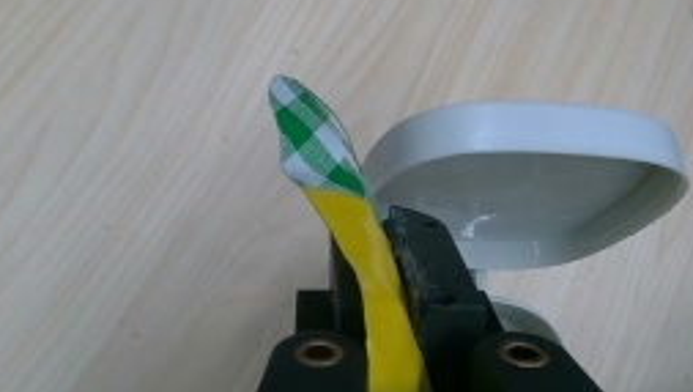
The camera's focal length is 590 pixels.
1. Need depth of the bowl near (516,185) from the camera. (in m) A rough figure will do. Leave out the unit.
0.15
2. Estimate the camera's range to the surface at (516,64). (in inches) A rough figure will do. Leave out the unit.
14
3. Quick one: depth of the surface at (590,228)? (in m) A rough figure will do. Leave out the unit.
0.17
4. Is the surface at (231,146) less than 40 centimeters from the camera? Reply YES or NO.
YES
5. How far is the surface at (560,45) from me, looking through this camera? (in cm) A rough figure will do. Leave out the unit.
35
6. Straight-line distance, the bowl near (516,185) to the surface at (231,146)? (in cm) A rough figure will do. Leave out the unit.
18
